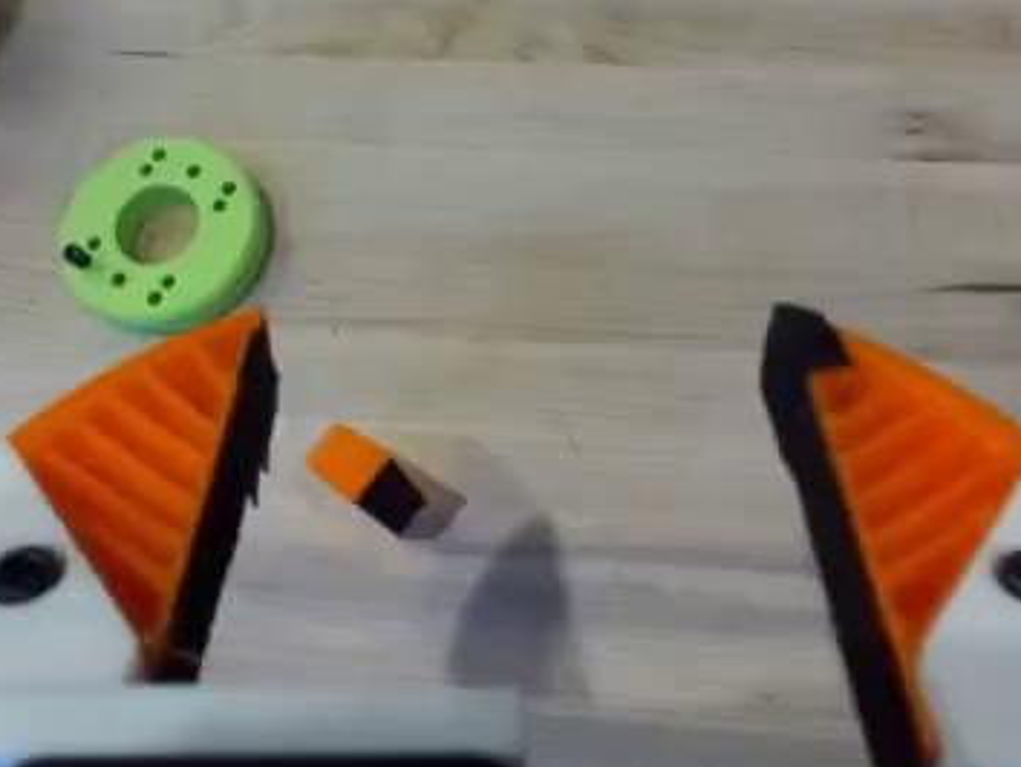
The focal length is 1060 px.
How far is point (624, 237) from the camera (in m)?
0.456
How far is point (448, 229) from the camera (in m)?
0.465
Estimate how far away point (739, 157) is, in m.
0.466
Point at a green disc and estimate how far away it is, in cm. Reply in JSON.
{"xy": [165, 295], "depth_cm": 44.3}
